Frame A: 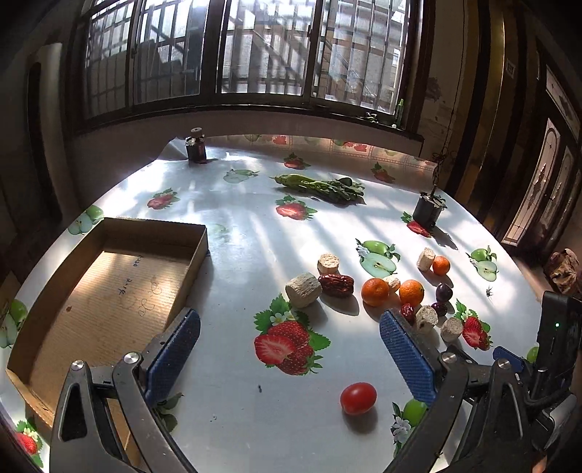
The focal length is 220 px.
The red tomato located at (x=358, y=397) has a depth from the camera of 0.14 meters.
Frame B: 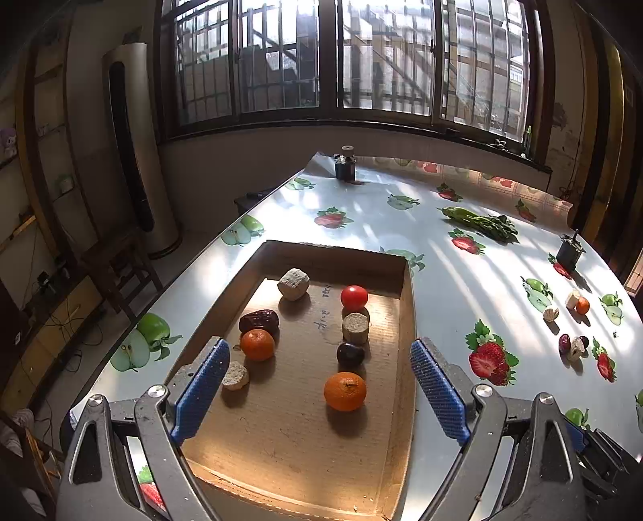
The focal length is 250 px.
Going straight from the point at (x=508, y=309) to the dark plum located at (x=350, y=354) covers 0.25 meters.
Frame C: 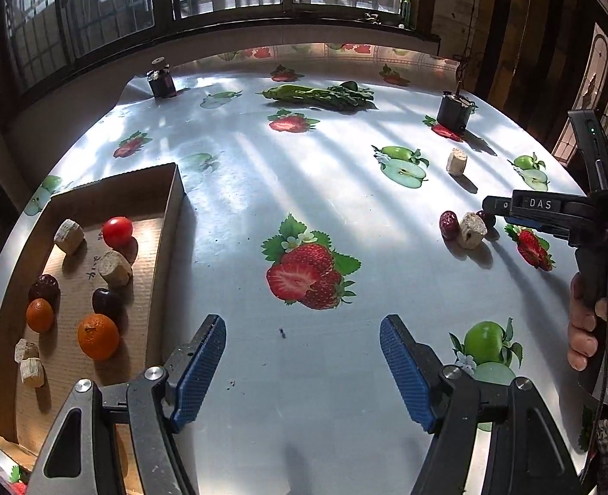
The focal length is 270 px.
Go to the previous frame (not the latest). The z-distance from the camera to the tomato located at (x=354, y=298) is 0.28 meters.
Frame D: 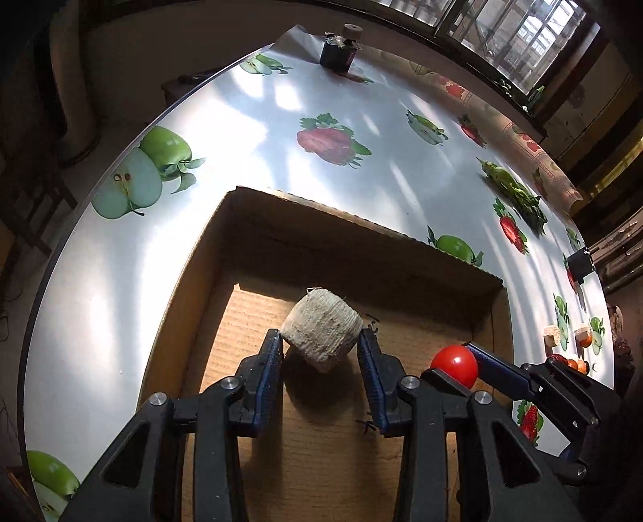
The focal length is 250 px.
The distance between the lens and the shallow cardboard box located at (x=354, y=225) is 0.14 meters.
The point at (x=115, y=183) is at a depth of 0.12 meters.
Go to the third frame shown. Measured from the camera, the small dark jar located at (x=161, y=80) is 0.47 meters away.
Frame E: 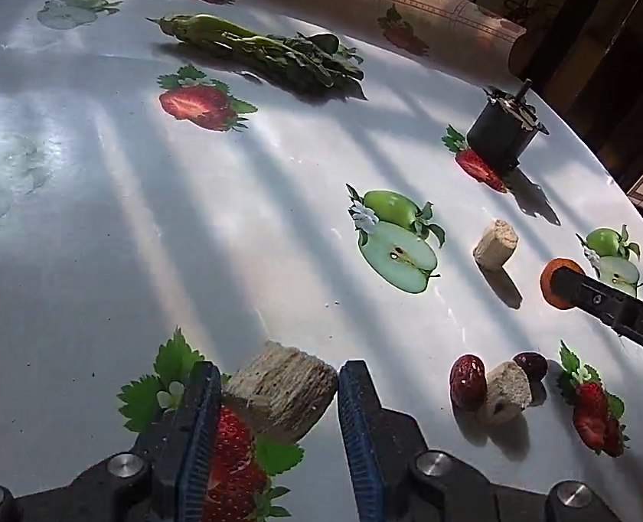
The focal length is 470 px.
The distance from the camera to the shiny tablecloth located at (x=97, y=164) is 0.25 meters.
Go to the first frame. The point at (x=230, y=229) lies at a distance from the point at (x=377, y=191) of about 0.39 meters.
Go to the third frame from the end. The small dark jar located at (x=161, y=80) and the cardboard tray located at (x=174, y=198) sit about 0.46 meters from each other.
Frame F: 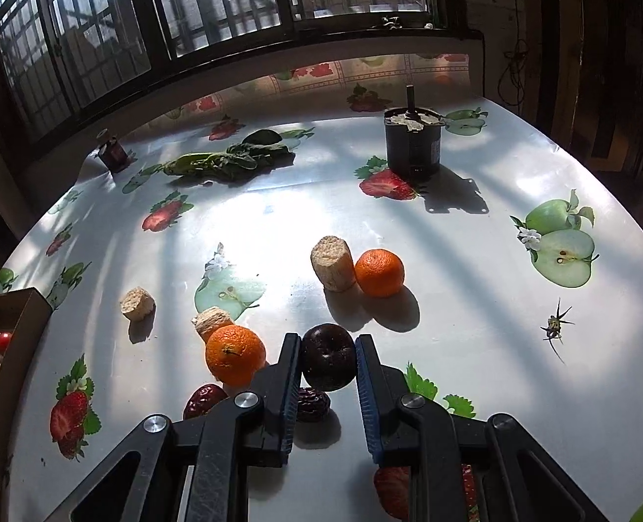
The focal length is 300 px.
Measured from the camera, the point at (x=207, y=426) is 0.06 meters away.
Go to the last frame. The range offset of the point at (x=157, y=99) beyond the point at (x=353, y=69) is 0.58 meters.
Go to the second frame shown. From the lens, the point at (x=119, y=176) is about 1.24 meters away.
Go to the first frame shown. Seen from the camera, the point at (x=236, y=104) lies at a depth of 1.13 meters.
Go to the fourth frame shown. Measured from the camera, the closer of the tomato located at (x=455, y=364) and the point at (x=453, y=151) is the tomato located at (x=455, y=364).
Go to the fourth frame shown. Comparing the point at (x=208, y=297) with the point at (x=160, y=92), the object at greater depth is the point at (x=160, y=92).
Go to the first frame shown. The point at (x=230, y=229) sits 0.34 meters from the camera.
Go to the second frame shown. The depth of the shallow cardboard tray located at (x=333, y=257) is 0.34 meters.
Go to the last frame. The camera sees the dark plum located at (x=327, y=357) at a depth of 0.11 meters.
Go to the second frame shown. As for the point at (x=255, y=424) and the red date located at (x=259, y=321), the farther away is the red date located at (x=259, y=321).
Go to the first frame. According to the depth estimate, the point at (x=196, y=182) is 0.47 meters from the camera.
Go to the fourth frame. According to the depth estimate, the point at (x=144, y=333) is 0.11 meters from the camera.
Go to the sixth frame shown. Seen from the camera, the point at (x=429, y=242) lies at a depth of 0.23 meters.
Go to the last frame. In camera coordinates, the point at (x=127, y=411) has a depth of 0.16 meters.
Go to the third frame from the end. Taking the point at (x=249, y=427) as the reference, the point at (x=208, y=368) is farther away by 0.05 meters.
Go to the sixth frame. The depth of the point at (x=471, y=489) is 0.08 meters.
